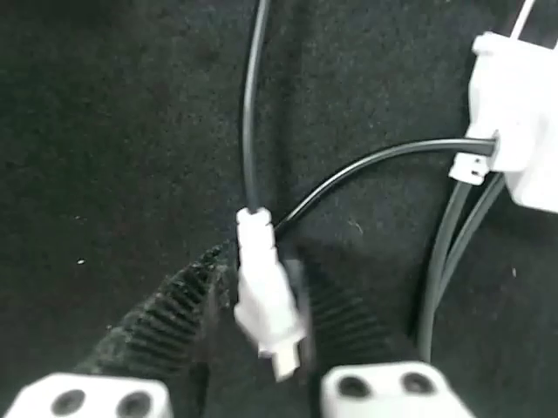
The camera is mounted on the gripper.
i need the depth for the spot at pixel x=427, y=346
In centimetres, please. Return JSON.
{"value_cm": 12.8}
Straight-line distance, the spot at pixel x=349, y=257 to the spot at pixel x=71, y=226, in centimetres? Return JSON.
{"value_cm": 8.6}
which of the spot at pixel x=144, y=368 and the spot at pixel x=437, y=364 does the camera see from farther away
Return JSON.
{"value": "spot at pixel x=437, y=364"}
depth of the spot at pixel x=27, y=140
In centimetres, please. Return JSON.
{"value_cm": 11.5}
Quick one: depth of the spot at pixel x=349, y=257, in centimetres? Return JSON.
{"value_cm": 12.5}
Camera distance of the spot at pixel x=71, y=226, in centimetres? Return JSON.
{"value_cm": 12.2}
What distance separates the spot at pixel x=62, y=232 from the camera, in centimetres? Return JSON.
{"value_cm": 12.3}
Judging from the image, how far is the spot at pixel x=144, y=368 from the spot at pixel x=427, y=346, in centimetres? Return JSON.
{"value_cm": 9.0}
